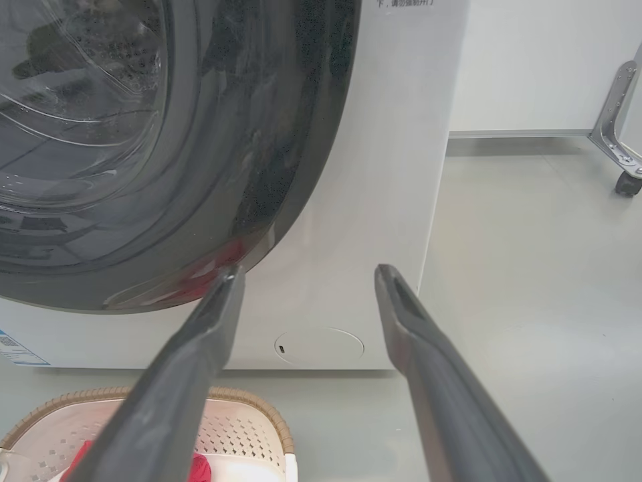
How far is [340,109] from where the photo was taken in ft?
0.623

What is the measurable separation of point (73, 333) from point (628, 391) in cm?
70.5

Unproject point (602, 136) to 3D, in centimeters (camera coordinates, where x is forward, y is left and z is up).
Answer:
(75.1, -64.9, 24.2)

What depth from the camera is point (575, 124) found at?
0.750m

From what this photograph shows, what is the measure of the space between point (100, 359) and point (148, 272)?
0.874 ft

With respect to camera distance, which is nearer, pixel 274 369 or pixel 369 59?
pixel 369 59

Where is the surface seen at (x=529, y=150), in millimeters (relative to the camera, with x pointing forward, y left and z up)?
(859, -541, 235)

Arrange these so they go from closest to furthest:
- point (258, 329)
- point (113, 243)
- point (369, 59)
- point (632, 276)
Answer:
point (369, 59)
point (113, 243)
point (258, 329)
point (632, 276)

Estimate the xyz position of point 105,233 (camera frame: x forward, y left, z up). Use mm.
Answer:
(264, 174, 6)

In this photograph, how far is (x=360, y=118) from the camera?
8.62 inches

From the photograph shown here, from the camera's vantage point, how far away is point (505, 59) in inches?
26.85

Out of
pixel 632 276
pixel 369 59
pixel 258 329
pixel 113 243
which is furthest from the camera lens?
pixel 632 276

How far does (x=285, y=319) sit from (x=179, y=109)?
0.766ft

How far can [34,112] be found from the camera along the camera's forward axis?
0.252 metres

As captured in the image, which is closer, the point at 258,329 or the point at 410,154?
the point at 410,154

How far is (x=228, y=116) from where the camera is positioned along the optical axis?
204 millimetres

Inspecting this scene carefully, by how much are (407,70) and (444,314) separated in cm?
40.1

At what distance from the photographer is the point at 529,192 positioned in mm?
727

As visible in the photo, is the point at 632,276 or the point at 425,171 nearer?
the point at 425,171

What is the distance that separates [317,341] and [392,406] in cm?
13.5

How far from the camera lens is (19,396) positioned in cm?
45.9

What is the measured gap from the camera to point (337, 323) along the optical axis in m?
0.367

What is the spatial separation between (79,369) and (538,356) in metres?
0.681
